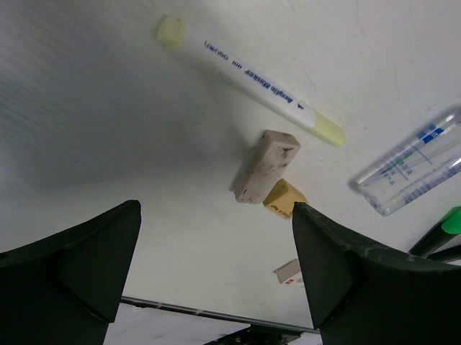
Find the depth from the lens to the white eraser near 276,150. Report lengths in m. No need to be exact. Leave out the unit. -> 0.16
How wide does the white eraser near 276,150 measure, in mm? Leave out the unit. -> 24
